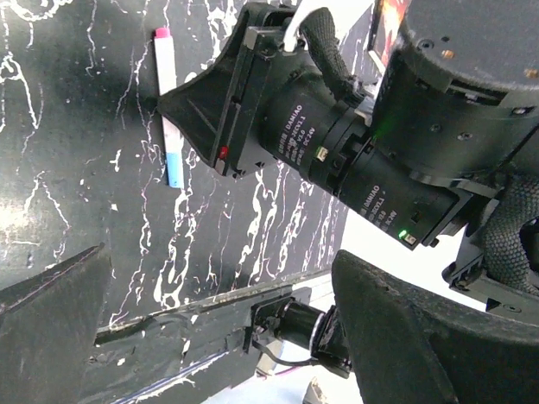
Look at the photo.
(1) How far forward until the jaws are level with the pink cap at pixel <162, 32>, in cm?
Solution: 19.5 cm
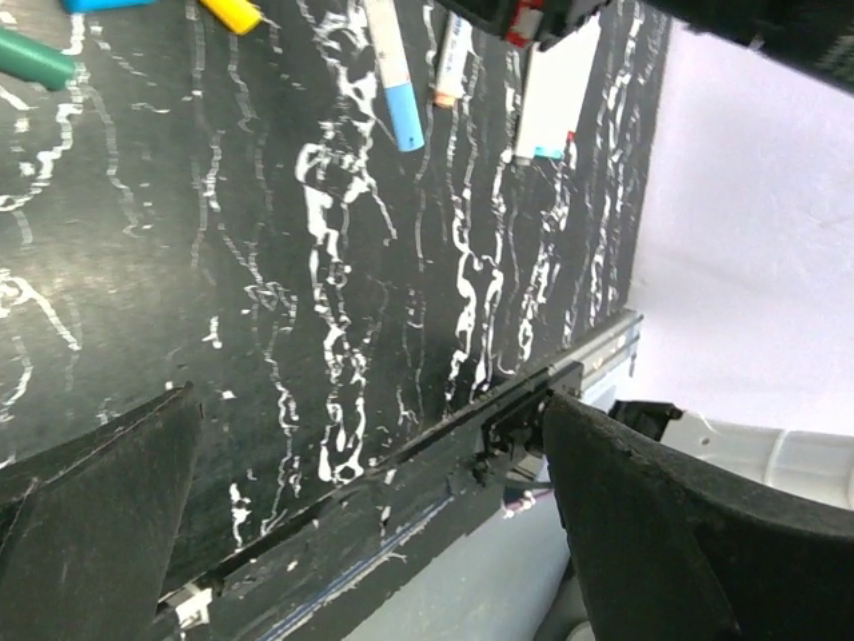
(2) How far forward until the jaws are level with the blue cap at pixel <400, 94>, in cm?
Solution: 22.3 cm
